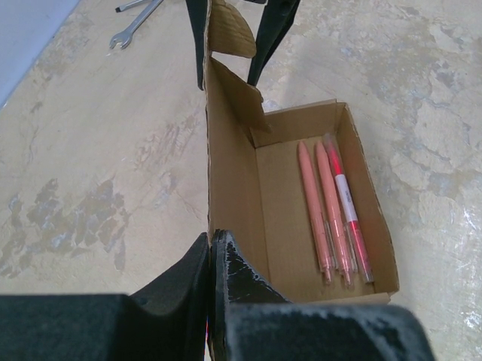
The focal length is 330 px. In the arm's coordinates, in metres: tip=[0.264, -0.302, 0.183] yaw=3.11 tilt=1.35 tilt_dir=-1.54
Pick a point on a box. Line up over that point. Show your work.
Box: pixel (266, 213)
Going straight down, the gripper lands at: (276, 297)
Gap right in the picture ≈ -0.003 m
Gap up in the picture ≈ 0.076 m
Picture right, in the arm's axes = (cos(yaw), sin(yaw)) = (cos(3.11), sin(3.11)) = (-1.000, 0.032)
Picture up, in the arm's axes = (-sin(yaw), cos(yaw)) = (-0.032, -1.000)
Move = gap right × picture right + gap up × picture up = -0.003 × (-1.000, 0.032) + 0.076 × (-0.032, -1.000) = (0.001, -0.076) m
Goal = tip + move = (0.264, -0.302) + (0.001, -0.076) = (0.265, -0.378) m
Length of the move = √(0.001² + (-0.076)²) = 0.076 m
Lined up already (within 0.02 m)? 0.076 ≥ 0.02, so no
